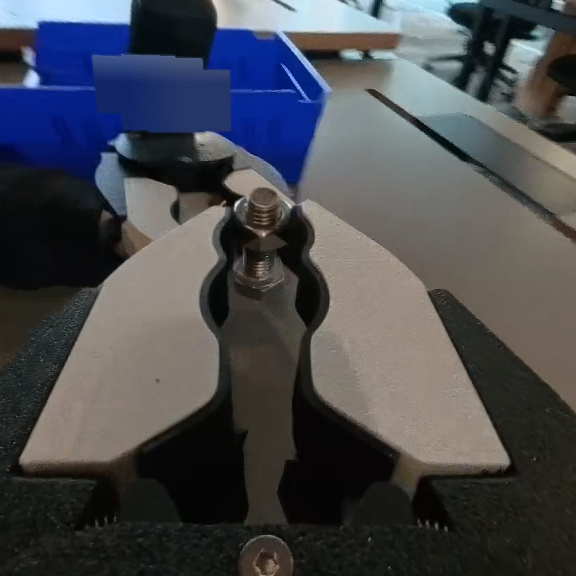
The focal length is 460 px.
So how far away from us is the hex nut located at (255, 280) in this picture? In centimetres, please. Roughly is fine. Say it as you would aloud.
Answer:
fourteen centimetres
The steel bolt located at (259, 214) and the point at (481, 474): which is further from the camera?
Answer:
the steel bolt located at (259, 214)
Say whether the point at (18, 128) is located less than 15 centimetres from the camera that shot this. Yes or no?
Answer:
no
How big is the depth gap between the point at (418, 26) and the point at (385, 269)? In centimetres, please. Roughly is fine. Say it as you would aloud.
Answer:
four hundred thirty-five centimetres
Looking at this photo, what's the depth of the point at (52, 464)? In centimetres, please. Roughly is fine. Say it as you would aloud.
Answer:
six centimetres
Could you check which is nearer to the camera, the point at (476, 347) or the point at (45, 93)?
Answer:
the point at (476, 347)
